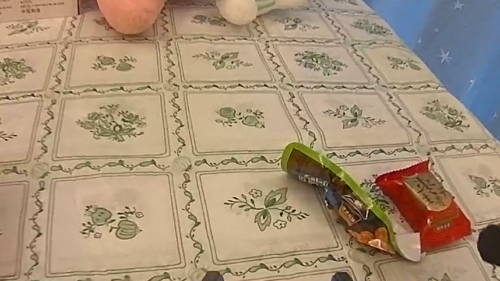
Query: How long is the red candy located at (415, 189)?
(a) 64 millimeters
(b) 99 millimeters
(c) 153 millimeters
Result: a
